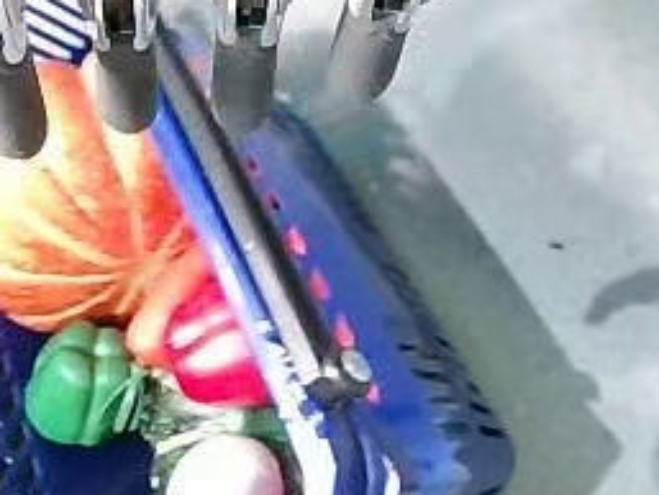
What's the 3D distance the spot at <80, 265> to the spot at <257, 493> in inches? A rough figure will do.
7 inches
Between the spot at <152, 262> and the spot at <614, 378>, which is nearer the lens?
the spot at <152, 262>
Which is nearer in depth, the spot at <257, 493> or the spot at <578, 6>?
the spot at <257, 493>
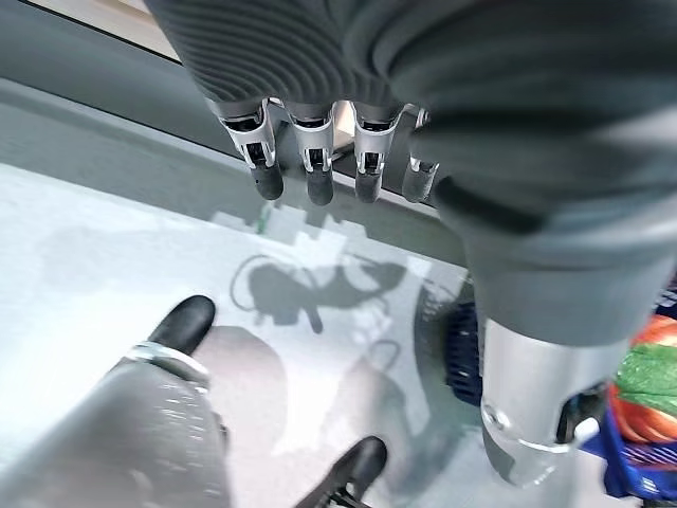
What's the 3D distance the spot at <296, 270> to the spot at <211, 224> in inches? A rough figure will do.
7 inches
Which is nearer in depth, the spot at <140, 216> or the spot at <328, 225>?
the spot at <140, 216>
